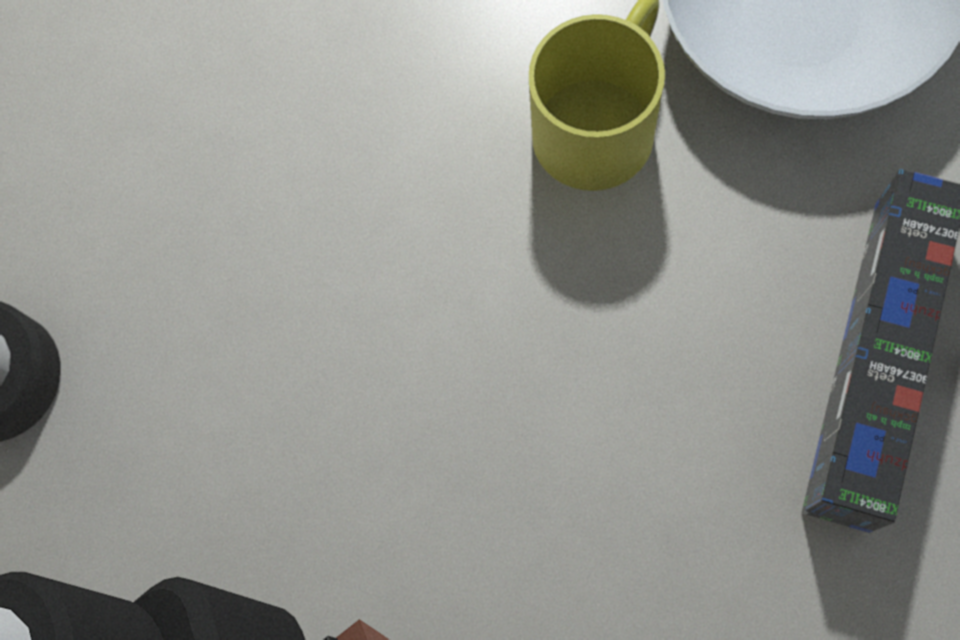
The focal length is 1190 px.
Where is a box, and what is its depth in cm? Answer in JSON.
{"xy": [885, 354], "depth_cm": 62.2}
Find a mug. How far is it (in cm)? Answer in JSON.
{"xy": [596, 96], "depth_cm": 72.8}
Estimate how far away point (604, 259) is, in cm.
70.4
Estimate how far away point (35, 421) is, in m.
0.693
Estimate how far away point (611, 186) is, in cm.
71.3
